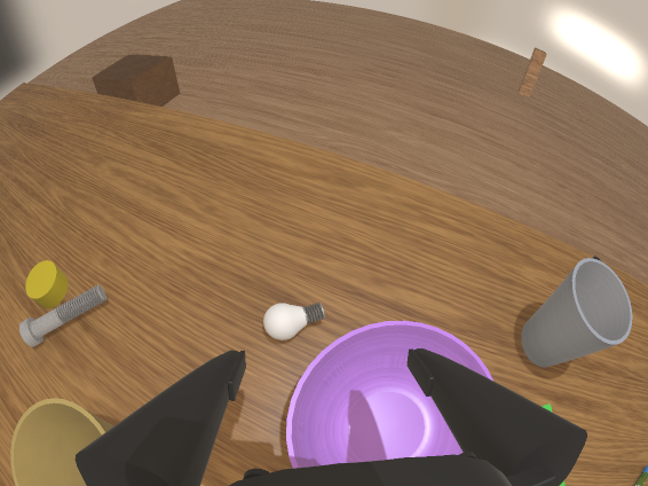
Looking down the gripper's axis, the fingertips are behind the cylinder by 0.103 m.
Looking down the gripper's axis, the fingertips are behind the bulb by 0.092 m.
Looking down the gripper's axis, the fingertips are behind the bowl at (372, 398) by 0.073 m.
Looking down the gripper's axis, the fingertips are behind the bolt by 0.089 m.
Looking down the gripper's axis, the fingertips are behind the cup at (567, 322) by 0.039 m.
